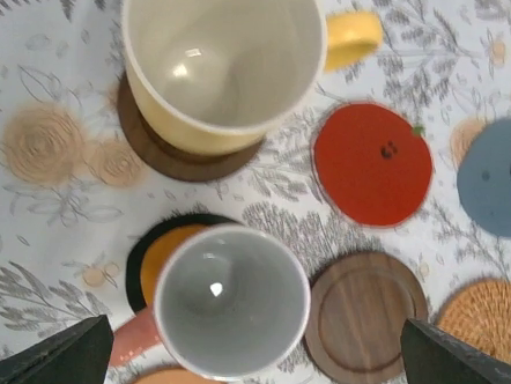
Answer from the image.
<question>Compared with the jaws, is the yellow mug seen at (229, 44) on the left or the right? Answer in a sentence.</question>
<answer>Aligning the TCP with the yellow mug seen at (229, 44) requires a shift to the left.</answer>
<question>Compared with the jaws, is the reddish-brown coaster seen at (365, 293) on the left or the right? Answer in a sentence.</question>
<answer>Aligning the TCP with the reddish-brown coaster seen at (365, 293) requires a shift to the right.</answer>
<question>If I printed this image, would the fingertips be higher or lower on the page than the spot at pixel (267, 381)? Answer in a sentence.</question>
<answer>In the image, the fingertips appear higher than the spot at pixel (267, 381).</answer>
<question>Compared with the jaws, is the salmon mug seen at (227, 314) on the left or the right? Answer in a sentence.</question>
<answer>Aligning the TCP with the salmon mug seen at (227, 314) requires a shift to the left.</answer>
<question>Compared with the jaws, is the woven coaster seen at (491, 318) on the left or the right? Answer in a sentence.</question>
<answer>Aligning the TCP with the woven coaster seen at (491, 318) requires a shift to the right.</answer>
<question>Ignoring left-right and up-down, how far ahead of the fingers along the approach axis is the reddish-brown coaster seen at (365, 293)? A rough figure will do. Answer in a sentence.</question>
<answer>The forward offset of the reddish-brown coaster seen at (365, 293) from the gripper's fingertips along the gripper's axis is 113 millimeters.</answer>
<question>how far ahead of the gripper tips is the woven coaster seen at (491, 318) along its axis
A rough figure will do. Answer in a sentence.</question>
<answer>Counting only the direction the gripper points, the woven coaster seen at (491, 318) is ahead of the jaw tips by 115 millimeters.</answer>
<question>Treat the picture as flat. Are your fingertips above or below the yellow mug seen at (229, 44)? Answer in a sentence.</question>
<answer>The fingertips appear below the yellow mug seen at (229, 44) in the picture.</answer>
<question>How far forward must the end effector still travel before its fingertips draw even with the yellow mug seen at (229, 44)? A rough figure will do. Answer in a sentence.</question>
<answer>Depth-wise, along the approach, the yellow mug seen at (229, 44) lies in front of the fingers by 194 millimeters.</answer>
